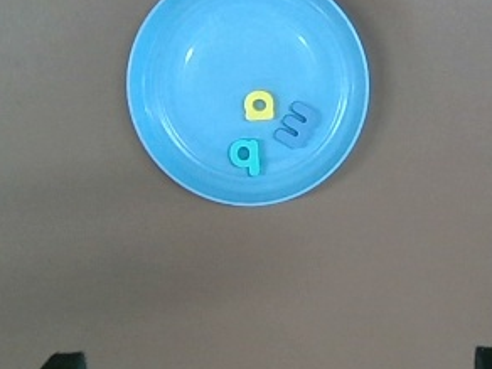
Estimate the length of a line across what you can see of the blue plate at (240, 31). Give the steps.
Physical size ≈ 19.7 cm
Opposite edges: (127, 85), (368, 85)
Size in the image = 368 − 127 = 241 px
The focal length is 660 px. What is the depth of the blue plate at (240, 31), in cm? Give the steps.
Distance = focal length × physical size ÷ size in the image = 660 × 19.7 ÷ 241 = 54.0 cm
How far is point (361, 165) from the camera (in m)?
0.566
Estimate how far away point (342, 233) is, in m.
0.574
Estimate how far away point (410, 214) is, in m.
0.572
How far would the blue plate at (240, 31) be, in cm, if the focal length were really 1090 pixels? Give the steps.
Distance = focal length × physical size ÷ size in the image = 1090 × 19.7 ÷ 241 = 89.1 cm
